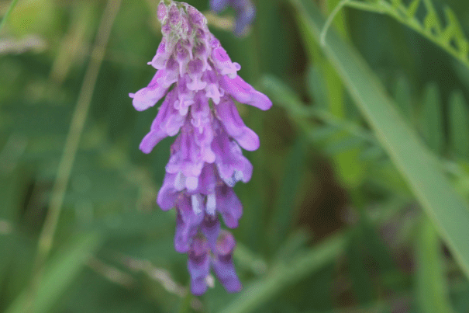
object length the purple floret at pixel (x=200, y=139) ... 3.7 centimeters
